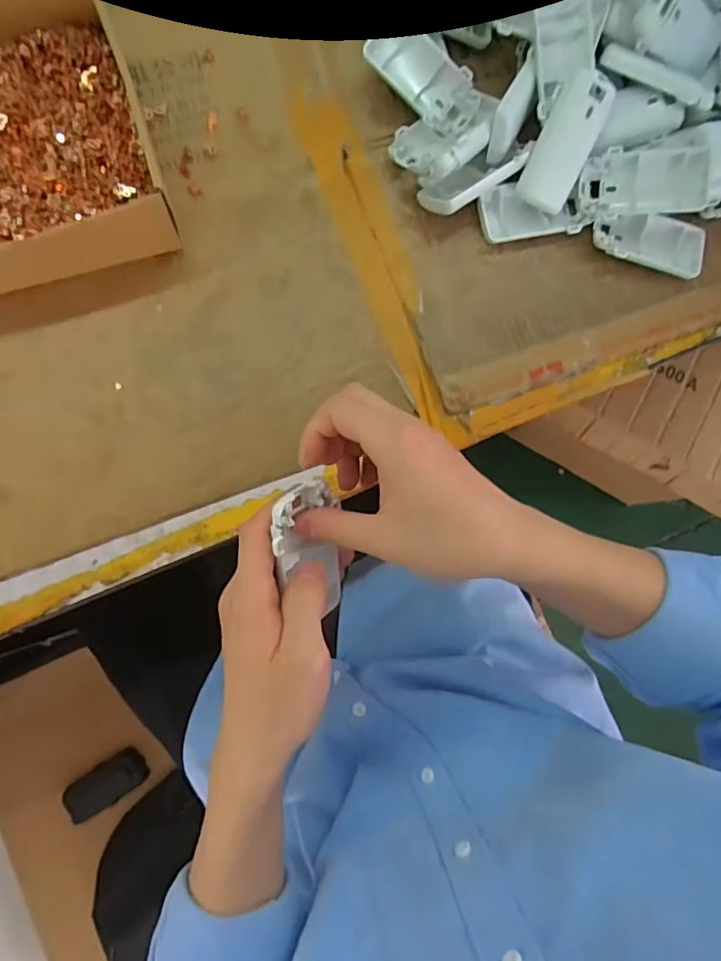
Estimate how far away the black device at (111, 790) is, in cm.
74.5
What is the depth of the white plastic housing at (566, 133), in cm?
42.0
